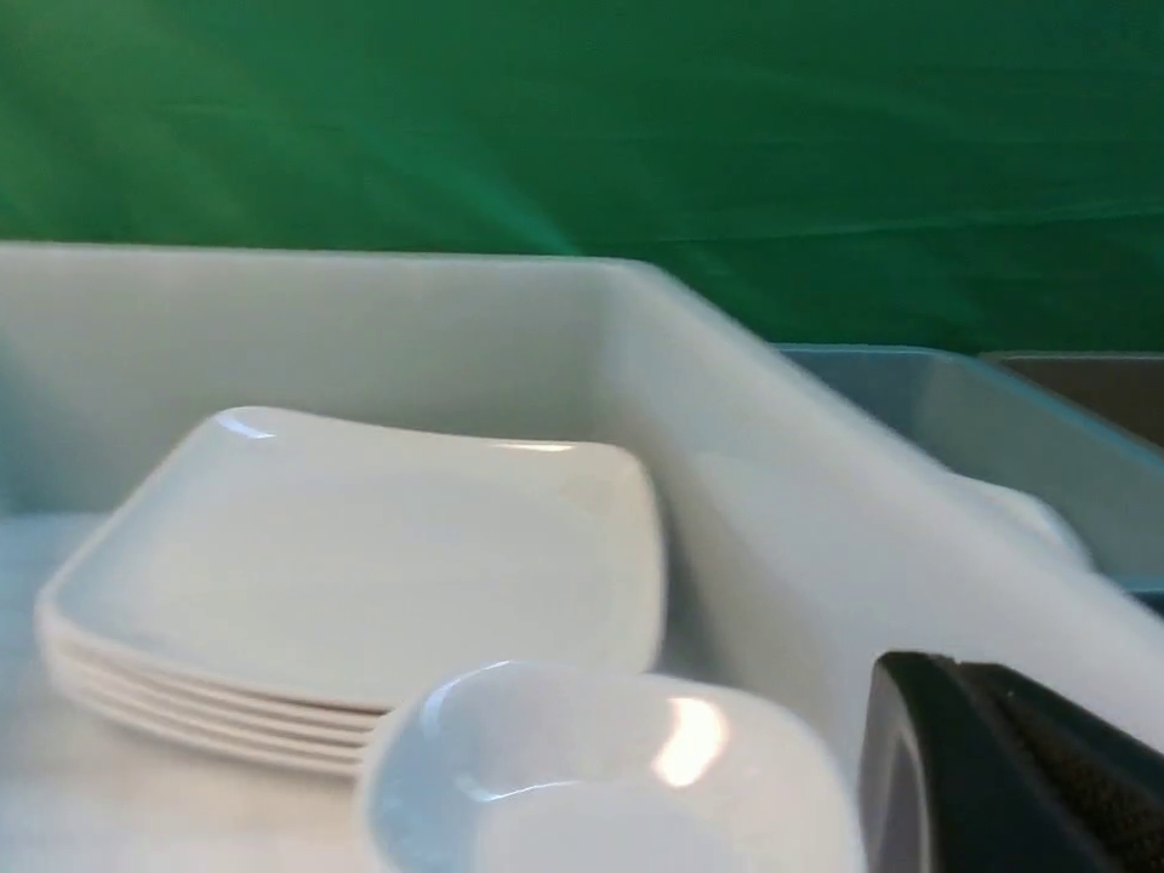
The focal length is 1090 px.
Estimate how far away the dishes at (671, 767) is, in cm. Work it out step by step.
Actual span: about 12.6 cm
Edges: (369, 767), (838, 767)
Span in the image = 838 - 369 = 469 px
Distance = focal length * actual span / span in the image = 1090 * 12.6 / 469 = 29.3 cm
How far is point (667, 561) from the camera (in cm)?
54.2
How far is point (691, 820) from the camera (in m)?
0.309
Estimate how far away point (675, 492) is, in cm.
53.5
